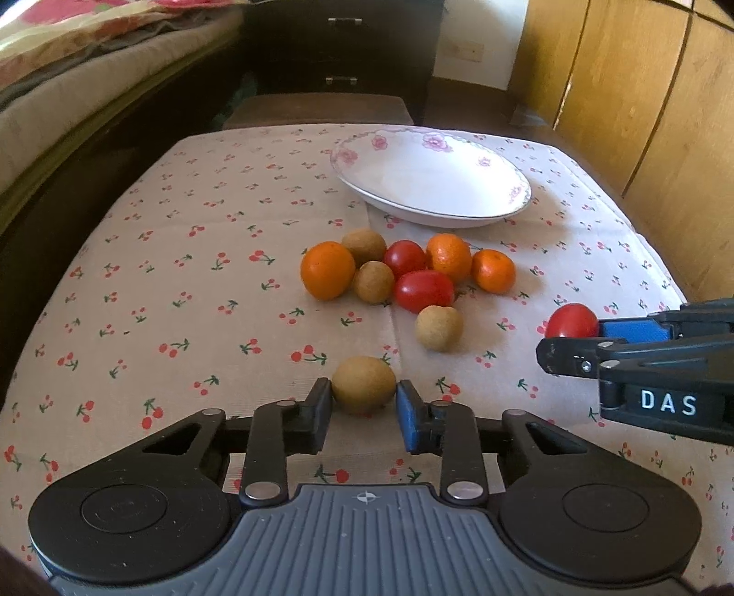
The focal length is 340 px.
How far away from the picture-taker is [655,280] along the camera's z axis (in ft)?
0.843

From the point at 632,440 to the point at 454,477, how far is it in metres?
0.181

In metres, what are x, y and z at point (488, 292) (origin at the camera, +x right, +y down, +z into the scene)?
(0.085, -0.013, 0.230)

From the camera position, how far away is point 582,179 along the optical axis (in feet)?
1.254

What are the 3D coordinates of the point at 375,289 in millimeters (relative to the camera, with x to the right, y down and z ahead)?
(5, -13, 203)

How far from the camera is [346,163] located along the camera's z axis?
298 millimetres

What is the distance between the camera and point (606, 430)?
16.2 centimetres

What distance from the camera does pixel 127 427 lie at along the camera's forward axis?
0.141 metres

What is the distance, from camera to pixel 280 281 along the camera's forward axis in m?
0.221

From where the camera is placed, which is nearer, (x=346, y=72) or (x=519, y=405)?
(x=519, y=405)

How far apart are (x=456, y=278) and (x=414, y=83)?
950 mm

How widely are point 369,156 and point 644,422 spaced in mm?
326

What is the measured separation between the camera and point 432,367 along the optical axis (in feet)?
0.617

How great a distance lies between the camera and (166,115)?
0.397m

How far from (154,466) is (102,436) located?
0.407 ft

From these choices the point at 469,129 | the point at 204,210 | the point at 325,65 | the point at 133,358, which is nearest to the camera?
the point at 133,358

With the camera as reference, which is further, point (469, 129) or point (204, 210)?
point (469, 129)
